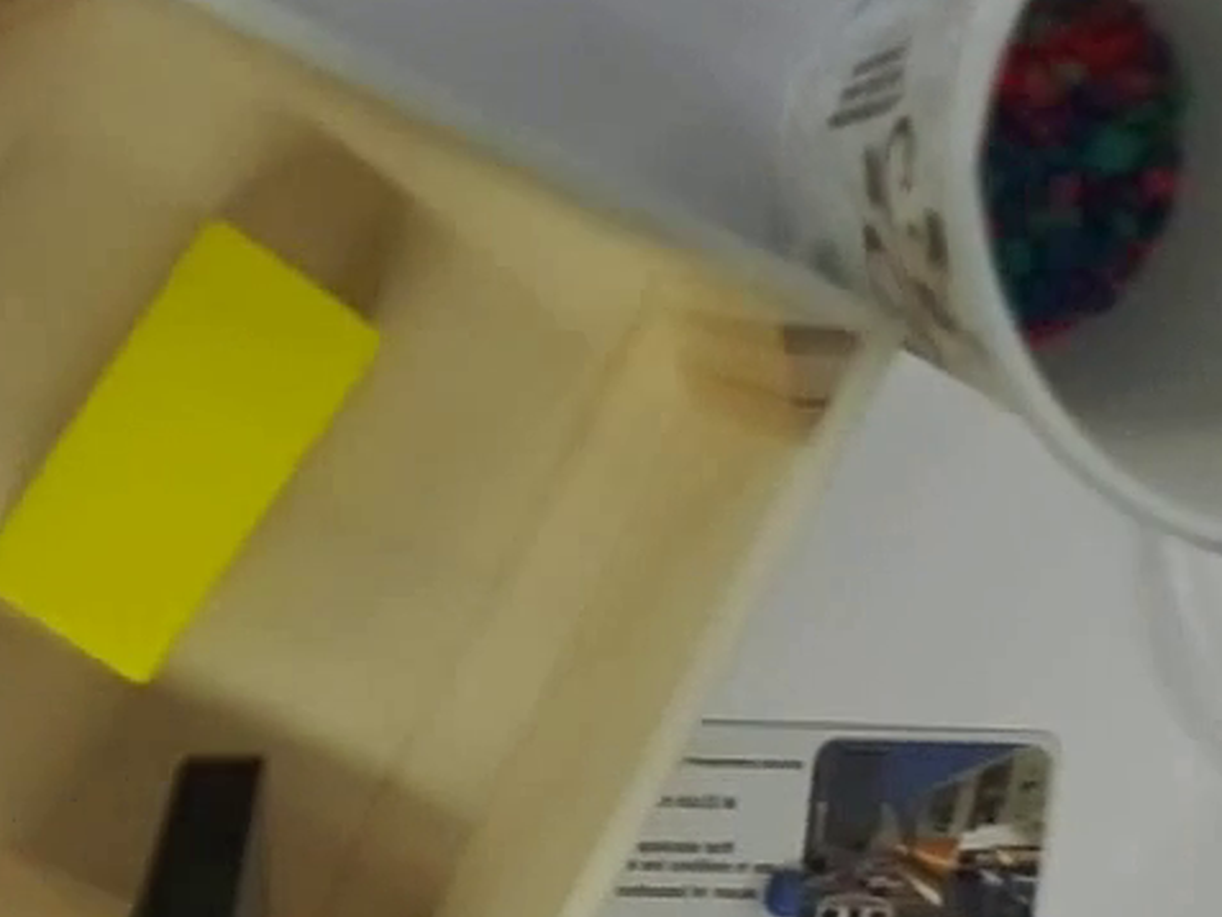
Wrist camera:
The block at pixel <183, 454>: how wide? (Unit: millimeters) 29 millimeters.
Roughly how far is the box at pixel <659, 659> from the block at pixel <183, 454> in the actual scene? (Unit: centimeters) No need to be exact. 7 centimeters.
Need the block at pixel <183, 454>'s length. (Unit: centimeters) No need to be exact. 6 centimeters.
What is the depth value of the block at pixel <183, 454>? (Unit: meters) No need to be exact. 0.26 meters.
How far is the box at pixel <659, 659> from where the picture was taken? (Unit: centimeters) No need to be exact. 25 centimeters.
